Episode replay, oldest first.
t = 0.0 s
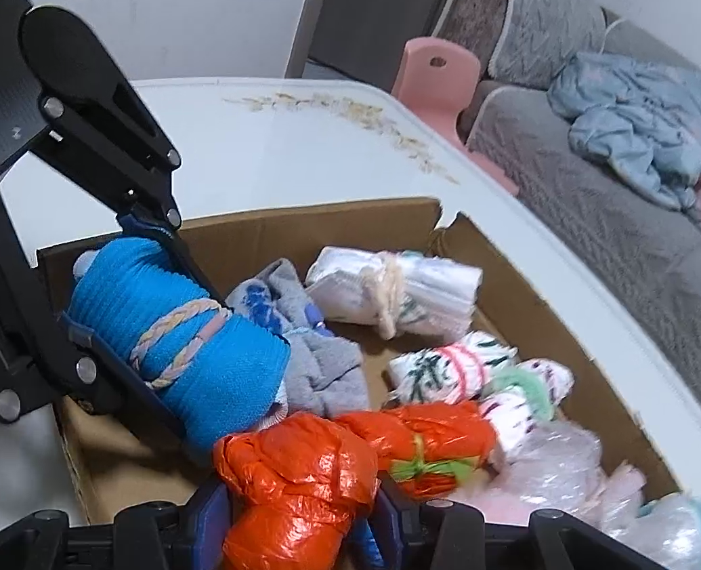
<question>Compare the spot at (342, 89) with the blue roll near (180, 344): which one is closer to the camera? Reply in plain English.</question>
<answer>The blue roll near (180, 344) is in front.</answer>
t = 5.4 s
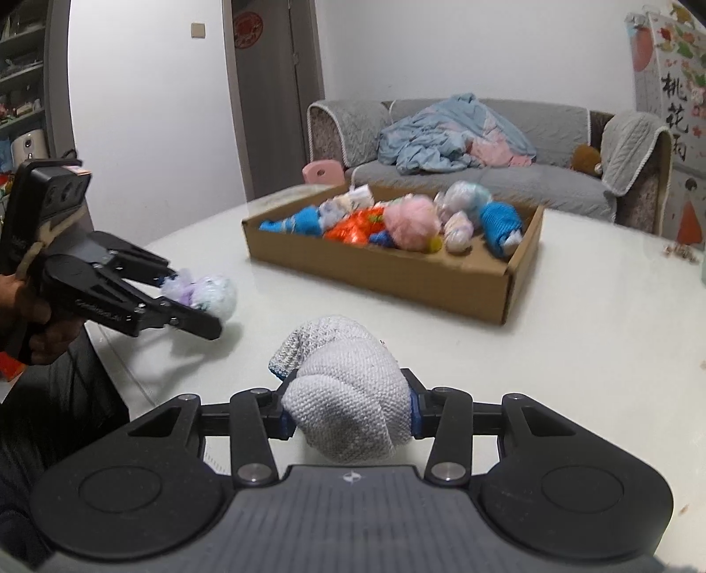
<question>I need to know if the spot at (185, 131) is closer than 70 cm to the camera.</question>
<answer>no</answer>
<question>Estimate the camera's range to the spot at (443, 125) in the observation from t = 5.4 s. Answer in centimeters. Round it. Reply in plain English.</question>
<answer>134 cm from the camera.</answer>
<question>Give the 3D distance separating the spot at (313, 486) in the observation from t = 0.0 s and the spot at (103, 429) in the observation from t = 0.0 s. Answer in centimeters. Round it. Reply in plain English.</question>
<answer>I get 10 cm.</answer>
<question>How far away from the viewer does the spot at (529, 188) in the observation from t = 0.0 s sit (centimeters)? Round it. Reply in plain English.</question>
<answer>Close to 109 cm.</answer>
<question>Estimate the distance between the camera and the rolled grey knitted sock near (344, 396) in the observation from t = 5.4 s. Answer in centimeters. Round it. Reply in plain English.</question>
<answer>The camera is 9 cm from the rolled grey knitted sock near (344, 396) in the observation from t = 5.4 s.</answer>
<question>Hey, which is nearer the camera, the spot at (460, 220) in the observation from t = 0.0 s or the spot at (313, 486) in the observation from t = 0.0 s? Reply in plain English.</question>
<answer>Should be the spot at (313, 486) in the observation from t = 0.0 s.</answer>
